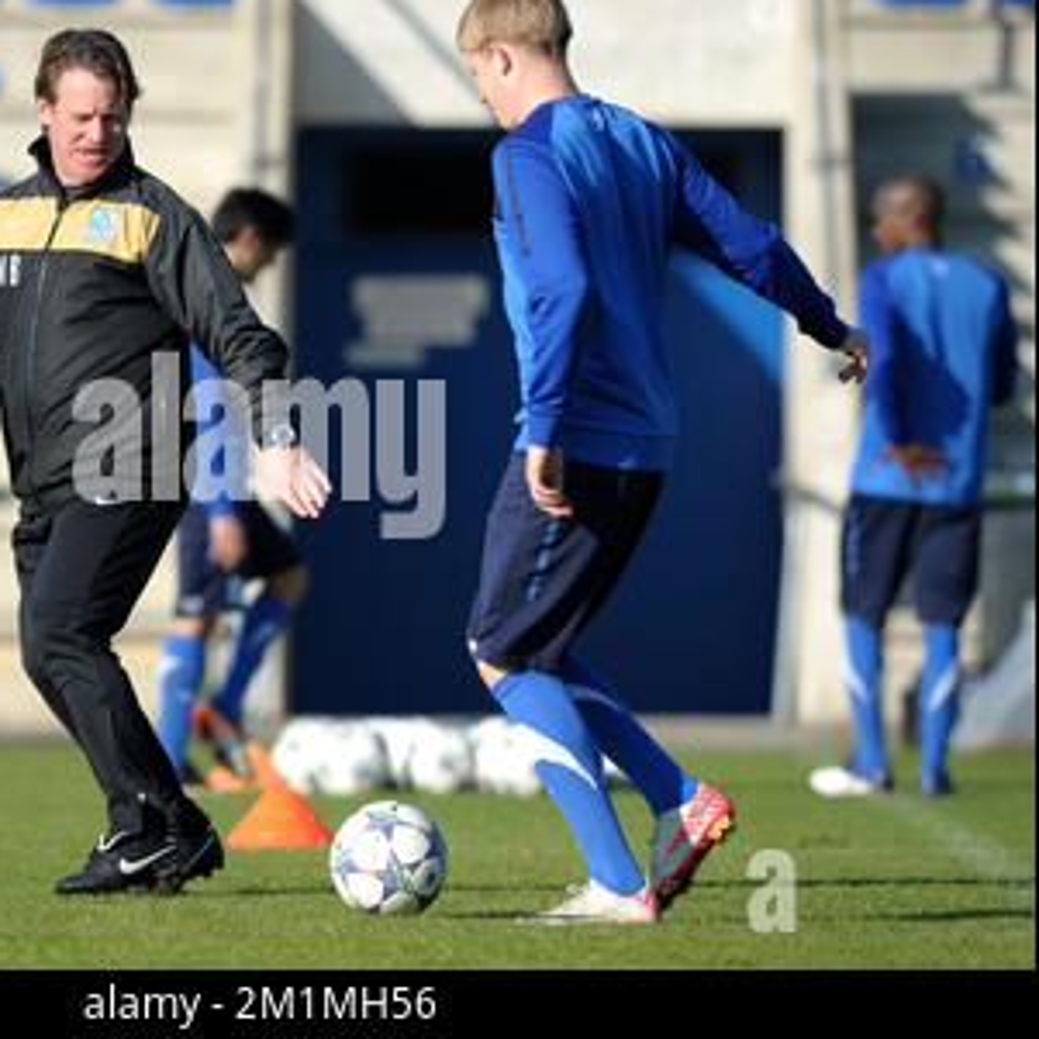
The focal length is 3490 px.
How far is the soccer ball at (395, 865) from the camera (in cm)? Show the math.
Edges: (328, 858), (448, 858)
True span ≈ 28.1 cm
Span in pixels = 448 - 328 = 120 px
Depth = focal length × true span / span in pixels = 3490 × 28.1 / 120 = 817.2 cm
